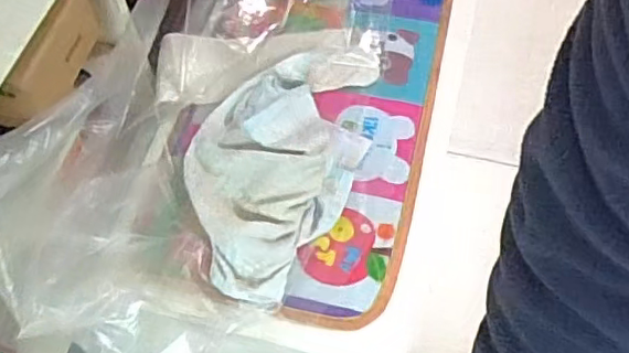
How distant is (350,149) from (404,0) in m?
0.328

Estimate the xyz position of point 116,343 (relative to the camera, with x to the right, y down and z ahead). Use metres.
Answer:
(-0.262, 0.221, 0.880)

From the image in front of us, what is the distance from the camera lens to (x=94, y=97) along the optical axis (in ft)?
2.935

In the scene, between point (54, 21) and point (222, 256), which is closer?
point (54, 21)

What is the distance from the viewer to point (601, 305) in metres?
0.301

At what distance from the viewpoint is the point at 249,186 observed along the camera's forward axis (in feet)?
3.264

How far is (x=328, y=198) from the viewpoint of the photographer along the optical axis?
3.252 feet

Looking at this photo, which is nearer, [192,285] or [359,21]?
[192,285]

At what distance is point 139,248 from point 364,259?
0.326 m

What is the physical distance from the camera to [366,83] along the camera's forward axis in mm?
1110

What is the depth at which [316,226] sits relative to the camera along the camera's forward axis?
97.8 centimetres

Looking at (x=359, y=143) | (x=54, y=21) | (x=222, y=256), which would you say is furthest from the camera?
(x=359, y=143)

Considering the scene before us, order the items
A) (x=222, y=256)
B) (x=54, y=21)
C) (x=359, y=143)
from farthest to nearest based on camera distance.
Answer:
1. (x=359, y=143)
2. (x=222, y=256)
3. (x=54, y=21)

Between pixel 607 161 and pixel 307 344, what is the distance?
2.422 ft

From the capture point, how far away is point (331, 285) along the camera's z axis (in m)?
0.950

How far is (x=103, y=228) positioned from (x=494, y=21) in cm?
95.8

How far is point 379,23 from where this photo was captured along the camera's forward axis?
115.6cm

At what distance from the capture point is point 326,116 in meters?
1.083

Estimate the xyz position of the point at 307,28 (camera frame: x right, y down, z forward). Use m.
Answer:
(-0.012, -0.256, 1.147)

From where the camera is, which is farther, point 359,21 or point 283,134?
point 359,21

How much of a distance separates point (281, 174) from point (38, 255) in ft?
1.181

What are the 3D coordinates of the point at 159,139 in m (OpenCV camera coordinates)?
(-0.243, -0.058, 1.043)

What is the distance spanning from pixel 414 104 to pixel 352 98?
102 millimetres
